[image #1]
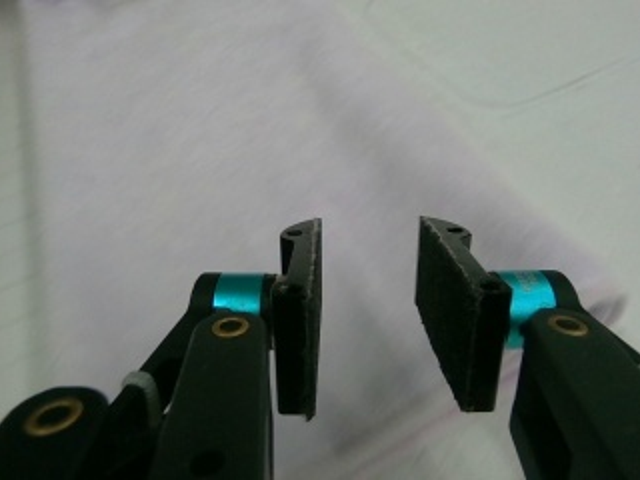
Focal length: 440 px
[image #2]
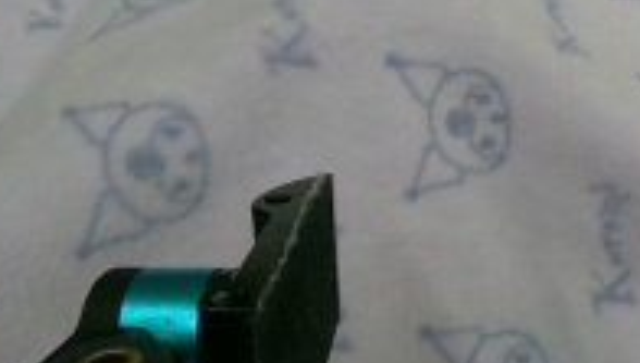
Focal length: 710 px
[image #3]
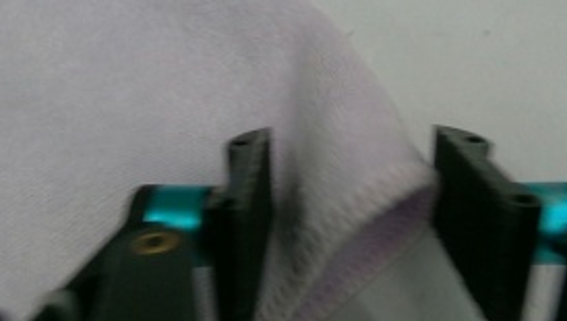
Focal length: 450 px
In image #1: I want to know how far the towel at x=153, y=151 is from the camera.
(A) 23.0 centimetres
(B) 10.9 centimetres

A

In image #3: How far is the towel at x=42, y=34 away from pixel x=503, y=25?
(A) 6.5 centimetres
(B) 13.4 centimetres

B

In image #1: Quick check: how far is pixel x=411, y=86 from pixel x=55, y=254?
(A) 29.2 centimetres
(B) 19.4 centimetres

B

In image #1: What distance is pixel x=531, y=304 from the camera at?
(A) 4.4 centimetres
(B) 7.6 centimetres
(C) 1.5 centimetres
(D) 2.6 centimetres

B

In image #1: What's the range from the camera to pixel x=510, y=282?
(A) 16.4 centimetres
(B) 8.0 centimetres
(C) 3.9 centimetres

B

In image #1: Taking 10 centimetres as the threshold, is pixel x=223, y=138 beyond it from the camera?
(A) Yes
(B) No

A

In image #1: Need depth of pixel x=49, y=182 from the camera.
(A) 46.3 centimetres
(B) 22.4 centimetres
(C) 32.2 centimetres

B

